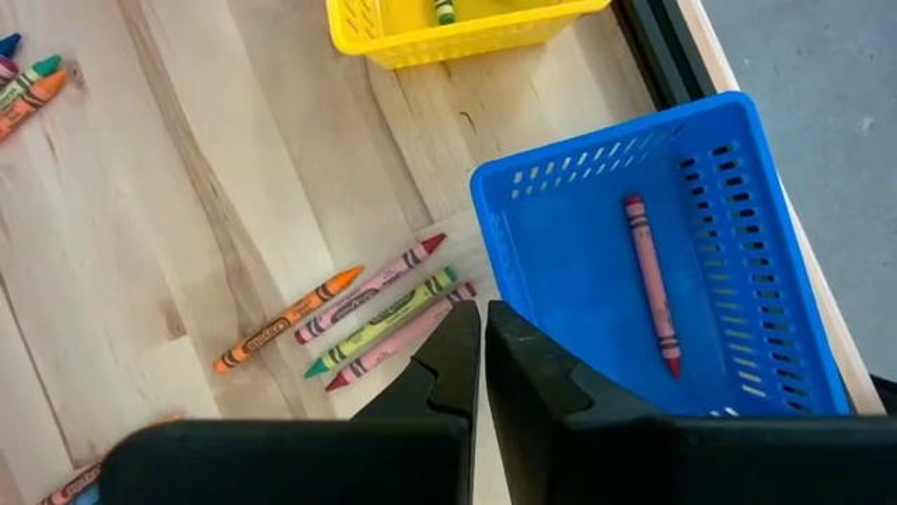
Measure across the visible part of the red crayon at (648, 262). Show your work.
True size ~ 9.2 cm
Edge pixels: (632, 195), (677, 376)
Size in the image = sqrt((677 - 632)**2 + (376 - 195)**2) = 187 px
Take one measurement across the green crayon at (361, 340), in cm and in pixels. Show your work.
True size ~ 9.1 cm
Edge pixels: (311, 376), (453, 274)
Size in the image = sqrt((453 - 311)**2 + (376 - 274)**2) = 175 px
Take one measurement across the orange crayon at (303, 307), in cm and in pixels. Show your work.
True size ~ 9.5 cm
Edge pixels: (216, 369), (361, 267)
Size in the image = sqrt((361 - 216)**2 + (369 - 267)**2) = 177 px
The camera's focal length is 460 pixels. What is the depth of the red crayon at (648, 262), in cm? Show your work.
Depth = focal length * true size / size in the image = 460 * 9.2 / 187 = 22.6 cm
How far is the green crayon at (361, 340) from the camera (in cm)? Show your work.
Depth = focal length * true size / size in the image = 460 * 9.1 / 175 = 23.9 cm
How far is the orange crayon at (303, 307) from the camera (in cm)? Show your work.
Depth = focal length * true size / size in the image = 460 * 9.5 / 177 = 24.7 cm
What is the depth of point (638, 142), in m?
0.192
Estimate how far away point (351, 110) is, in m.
0.238
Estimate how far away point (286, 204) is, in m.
0.240
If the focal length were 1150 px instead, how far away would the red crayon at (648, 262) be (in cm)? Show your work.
Depth = focal length * true size / size in the image = 1150 * 9.2 / 187 = 56.6 cm
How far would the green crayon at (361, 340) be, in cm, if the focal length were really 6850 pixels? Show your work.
Depth = focal length * true size / size in the image = 6850 * 9.1 / 175 = 356.2 cm
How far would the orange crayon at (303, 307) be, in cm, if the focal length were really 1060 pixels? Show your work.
Depth = focal length * true size / size in the image = 1060 * 9.5 / 177 = 56.9 cm
